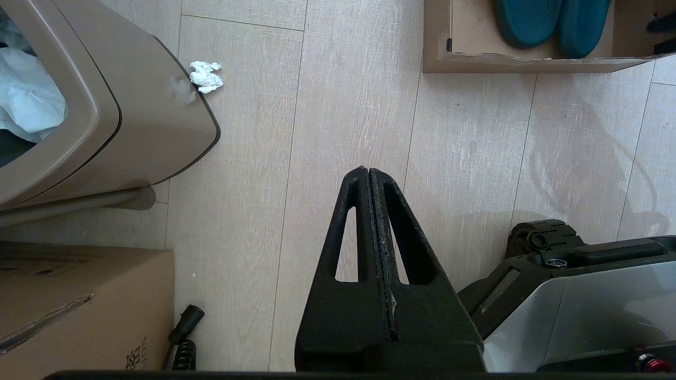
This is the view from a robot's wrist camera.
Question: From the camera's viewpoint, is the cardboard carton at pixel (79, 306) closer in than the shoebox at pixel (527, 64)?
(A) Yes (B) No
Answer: (A)

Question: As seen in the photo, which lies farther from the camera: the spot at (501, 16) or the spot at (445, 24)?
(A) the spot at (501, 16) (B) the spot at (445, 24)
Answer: (A)

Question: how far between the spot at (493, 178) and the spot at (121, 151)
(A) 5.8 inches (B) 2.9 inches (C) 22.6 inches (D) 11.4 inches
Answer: (C)

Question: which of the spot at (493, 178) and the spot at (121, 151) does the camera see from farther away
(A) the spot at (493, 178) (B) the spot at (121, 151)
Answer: (A)

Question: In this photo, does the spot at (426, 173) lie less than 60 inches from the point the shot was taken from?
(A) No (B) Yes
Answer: (B)

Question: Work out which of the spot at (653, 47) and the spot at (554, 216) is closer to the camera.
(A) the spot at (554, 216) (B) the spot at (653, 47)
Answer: (B)

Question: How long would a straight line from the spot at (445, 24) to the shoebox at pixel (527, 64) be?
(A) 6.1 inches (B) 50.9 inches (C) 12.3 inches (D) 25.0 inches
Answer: (A)

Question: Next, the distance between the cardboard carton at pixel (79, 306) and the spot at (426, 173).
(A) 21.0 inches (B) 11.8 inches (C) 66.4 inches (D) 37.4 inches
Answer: (A)

